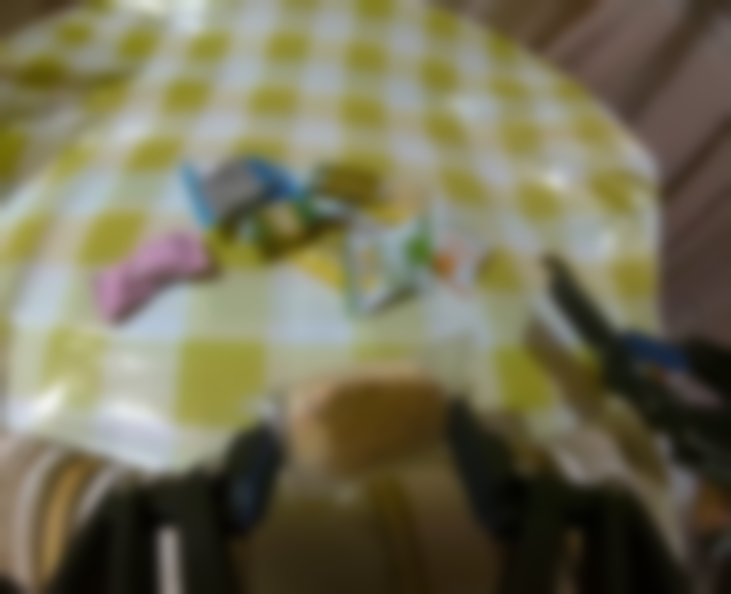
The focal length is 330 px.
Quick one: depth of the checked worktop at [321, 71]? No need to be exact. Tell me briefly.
Estimated at 37 cm.
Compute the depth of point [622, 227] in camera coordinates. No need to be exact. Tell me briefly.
Estimated at 32 cm.
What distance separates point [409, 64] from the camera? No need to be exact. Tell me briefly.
40 cm or so.
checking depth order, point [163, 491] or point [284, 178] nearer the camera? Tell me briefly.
It's point [163, 491].
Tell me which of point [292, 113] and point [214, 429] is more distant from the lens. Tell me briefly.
That's point [292, 113].
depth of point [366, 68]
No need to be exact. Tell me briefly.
38 cm from the camera.
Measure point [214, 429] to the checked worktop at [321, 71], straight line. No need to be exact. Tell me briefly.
About 44 cm apart.
